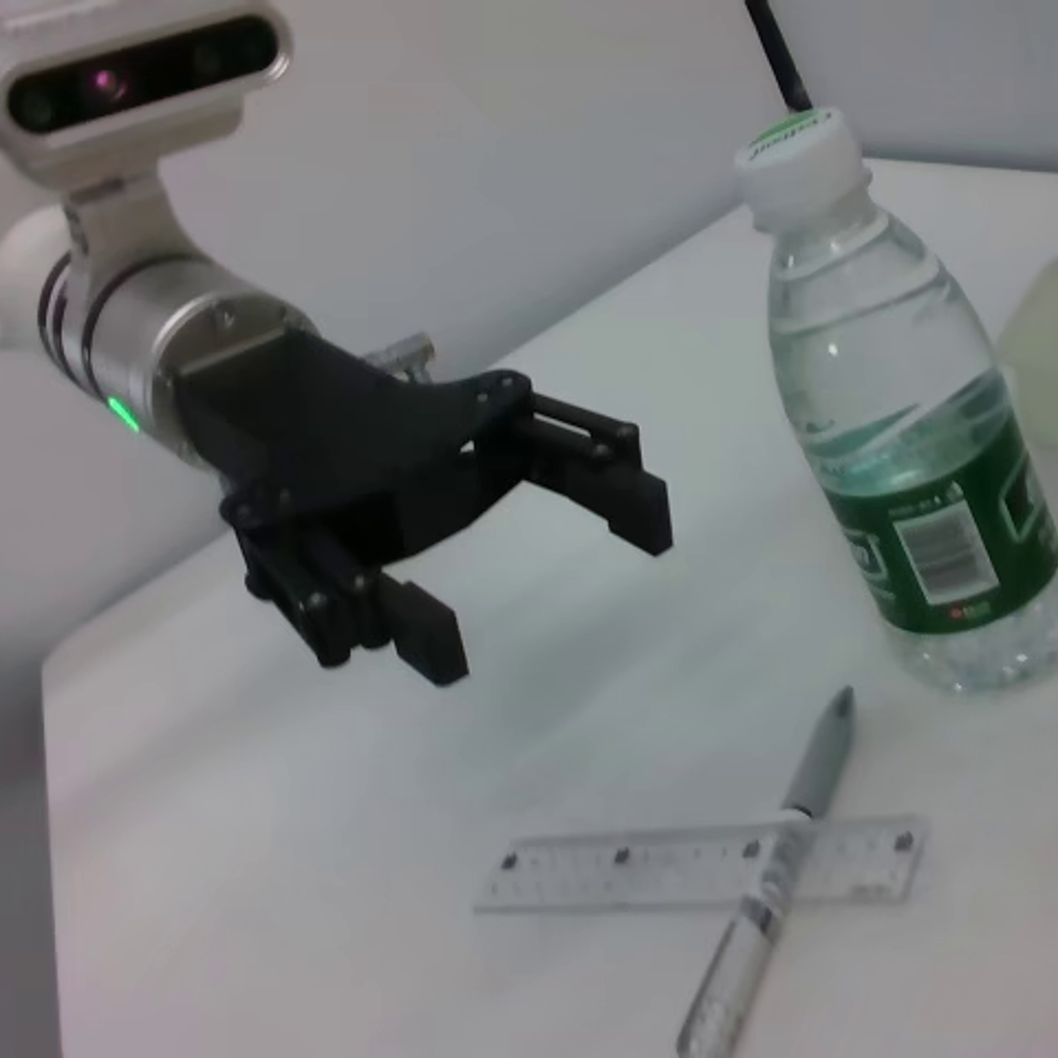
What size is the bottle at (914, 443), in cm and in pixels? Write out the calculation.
Actual span ≈ 17.7 cm
Edge pixels: (785, 120), (1010, 683)
Span in pixels = √((1010 − 785)² + (683 − 120)²) = 606 px
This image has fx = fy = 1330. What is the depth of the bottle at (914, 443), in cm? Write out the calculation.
Distance = focal length × actual span / span in pixels = 1330 × 17.7 / 606 = 38.8 cm
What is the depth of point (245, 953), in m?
0.467
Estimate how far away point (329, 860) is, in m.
0.490
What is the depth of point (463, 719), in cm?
52.9
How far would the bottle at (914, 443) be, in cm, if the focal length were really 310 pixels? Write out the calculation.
Distance = focal length × actual span / span in pixels = 310 × 17.7 / 606 = 9.1 cm
